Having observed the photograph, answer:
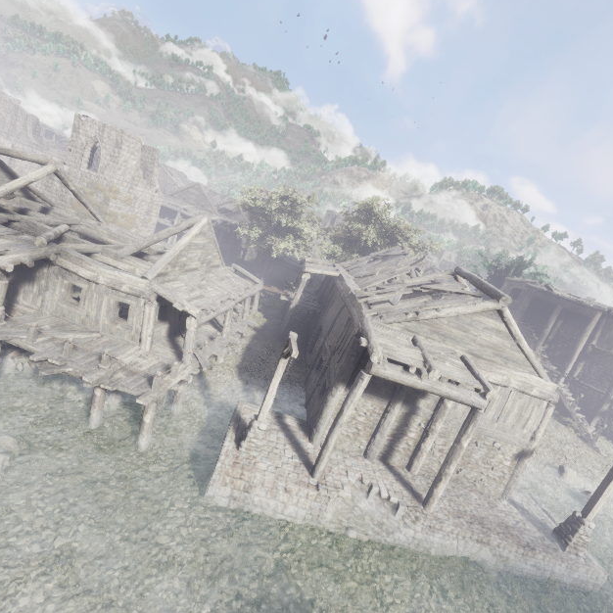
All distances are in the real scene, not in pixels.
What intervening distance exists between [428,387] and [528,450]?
305 inches

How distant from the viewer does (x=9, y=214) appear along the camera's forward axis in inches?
626

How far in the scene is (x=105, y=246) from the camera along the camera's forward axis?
16.5 metres

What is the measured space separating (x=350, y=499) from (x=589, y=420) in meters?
22.9

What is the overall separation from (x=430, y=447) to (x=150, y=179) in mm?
34968

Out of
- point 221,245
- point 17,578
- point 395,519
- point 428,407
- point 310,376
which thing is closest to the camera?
point 17,578

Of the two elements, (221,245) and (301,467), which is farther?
(221,245)

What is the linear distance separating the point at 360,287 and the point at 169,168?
6359 cm

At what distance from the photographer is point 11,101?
45.5m

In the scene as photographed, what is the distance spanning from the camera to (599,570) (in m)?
12.4

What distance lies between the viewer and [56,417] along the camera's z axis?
12.1 m

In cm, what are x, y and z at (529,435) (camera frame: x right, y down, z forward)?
(1011, 586, 1426)

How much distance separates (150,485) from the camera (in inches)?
423

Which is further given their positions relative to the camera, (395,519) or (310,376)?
(310,376)

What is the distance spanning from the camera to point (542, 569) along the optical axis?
12210 mm

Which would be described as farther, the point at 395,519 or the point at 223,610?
the point at 395,519

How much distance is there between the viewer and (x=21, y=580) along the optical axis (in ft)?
24.2

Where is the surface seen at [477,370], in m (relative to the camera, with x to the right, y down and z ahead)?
(6.61, 2.49, 12.15)

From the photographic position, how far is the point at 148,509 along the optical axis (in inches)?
392

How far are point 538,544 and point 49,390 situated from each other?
21152mm

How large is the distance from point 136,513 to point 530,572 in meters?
14.8

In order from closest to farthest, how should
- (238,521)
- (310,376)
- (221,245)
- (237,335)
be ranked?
1. (238,521)
2. (310,376)
3. (237,335)
4. (221,245)

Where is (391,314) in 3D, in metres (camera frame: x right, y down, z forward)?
(3.47, 0.35, 12.89)
